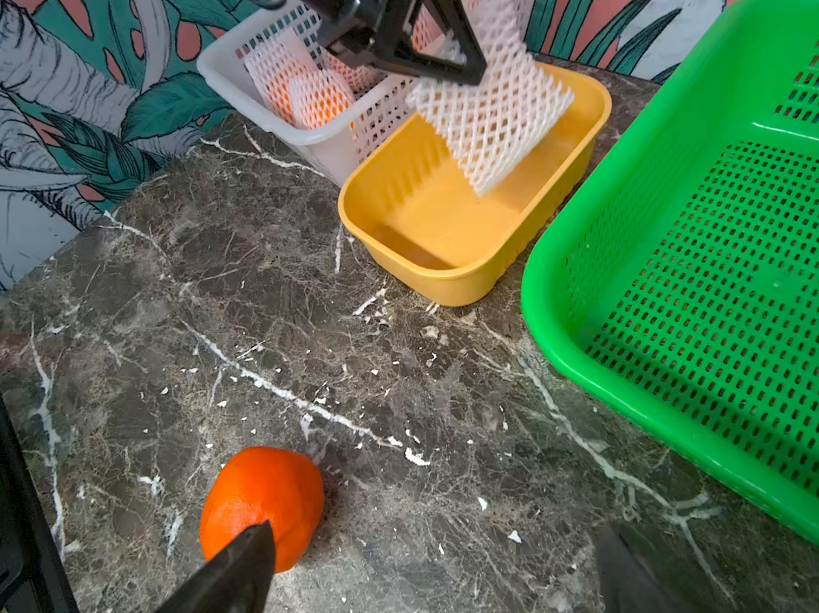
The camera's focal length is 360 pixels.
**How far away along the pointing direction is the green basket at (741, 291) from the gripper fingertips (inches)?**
The green basket at (741, 291) is 8 in ahead.

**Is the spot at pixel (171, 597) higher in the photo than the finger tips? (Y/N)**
N.

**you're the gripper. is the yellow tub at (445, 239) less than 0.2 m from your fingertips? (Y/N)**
N

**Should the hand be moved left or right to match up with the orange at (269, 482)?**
From what I can see, left.

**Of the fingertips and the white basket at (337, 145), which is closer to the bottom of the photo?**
The fingertips are closer to the bottom edge than the white basket at (337, 145).

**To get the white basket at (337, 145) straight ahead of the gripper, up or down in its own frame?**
It's up.

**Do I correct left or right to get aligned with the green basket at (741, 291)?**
I'd say right.

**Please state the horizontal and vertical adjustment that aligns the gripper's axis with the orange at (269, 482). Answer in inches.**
Shift 4 in left and 4 in down.

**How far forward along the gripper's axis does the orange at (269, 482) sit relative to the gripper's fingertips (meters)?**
I'd say 0.10 m.

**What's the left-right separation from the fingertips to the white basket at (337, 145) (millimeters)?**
89 mm left, roughly.

